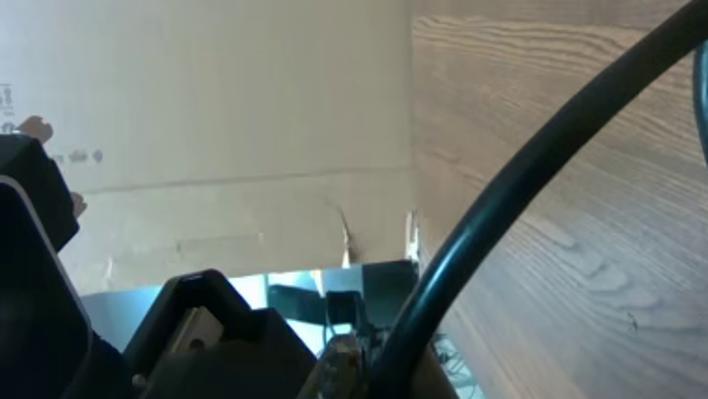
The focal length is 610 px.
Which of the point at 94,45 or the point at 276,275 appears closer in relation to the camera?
the point at 94,45

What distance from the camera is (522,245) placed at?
0.554 m

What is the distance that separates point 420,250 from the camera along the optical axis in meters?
0.925

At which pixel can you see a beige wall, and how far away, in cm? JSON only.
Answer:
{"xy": [140, 2], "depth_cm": 77.7}

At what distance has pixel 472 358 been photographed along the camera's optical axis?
0.736 m

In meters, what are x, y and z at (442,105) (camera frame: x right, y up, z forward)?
(0.110, 0.117, 0.740)

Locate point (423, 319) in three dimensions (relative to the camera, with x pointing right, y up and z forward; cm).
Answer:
(0.9, -1.5, 7.6)

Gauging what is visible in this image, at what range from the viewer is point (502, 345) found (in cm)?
63.2

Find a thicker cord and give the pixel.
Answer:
(587,131)

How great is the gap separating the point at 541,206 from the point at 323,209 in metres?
0.443

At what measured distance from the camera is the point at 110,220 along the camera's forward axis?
2.791 feet

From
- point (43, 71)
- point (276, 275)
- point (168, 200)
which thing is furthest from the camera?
point (276, 275)

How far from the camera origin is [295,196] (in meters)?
0.886

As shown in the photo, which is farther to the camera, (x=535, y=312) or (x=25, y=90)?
(x=25, y=90)

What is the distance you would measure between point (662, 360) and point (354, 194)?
0.575 meters

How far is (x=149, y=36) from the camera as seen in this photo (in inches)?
31.13

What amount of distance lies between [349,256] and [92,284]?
0.358 metres

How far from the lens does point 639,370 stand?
393mm

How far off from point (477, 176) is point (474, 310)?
164mm
